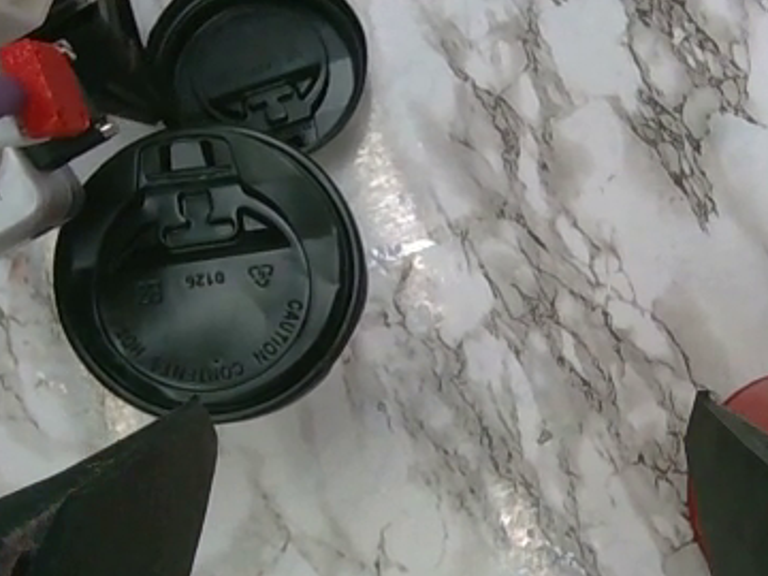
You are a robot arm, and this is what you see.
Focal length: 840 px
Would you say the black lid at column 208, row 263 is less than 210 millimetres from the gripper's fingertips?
Yep.
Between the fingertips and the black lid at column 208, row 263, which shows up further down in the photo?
The fingertips.
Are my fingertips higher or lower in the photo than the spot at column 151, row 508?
Higher.
